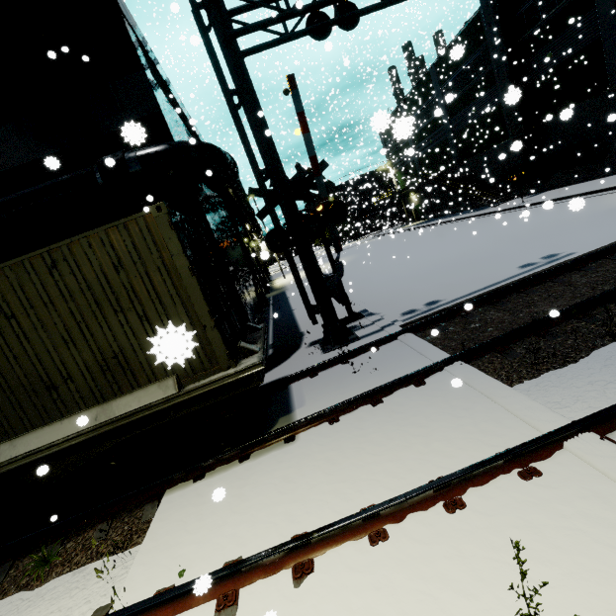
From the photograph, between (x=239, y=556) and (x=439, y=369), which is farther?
(x=439, y=369)

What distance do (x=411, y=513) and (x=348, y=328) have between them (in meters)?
5.89

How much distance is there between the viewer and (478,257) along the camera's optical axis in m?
13.6

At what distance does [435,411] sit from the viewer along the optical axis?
4.51 metres

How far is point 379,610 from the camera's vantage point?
251cm

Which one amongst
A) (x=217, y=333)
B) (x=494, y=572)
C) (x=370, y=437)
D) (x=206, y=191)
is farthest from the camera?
(x=206, y=191)

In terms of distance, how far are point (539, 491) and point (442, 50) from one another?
1178 centimetres

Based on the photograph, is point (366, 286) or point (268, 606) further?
point (366, 286)

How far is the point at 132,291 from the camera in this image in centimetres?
464

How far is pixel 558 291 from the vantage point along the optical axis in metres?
7.19

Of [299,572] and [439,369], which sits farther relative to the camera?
[439,369]

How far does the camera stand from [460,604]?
2.35 m

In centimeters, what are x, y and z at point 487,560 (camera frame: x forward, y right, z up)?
(256, 144, -202)

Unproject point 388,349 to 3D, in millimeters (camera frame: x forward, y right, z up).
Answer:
(7168, 1804, -935)

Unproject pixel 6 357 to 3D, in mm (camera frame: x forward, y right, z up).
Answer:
(4590, -4407, -721)

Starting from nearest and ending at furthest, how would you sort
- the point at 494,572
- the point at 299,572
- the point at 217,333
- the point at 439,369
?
the point at 494,572
the point at 299,572
the point at 217,333
the point at 439,369

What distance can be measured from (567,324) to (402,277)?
981 cm

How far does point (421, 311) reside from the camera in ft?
31.5

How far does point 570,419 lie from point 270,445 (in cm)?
403

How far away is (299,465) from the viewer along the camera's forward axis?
4498 millimetres

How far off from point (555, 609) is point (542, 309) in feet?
19.0

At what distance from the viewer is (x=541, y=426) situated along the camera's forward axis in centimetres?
358

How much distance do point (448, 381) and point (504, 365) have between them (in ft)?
3.17
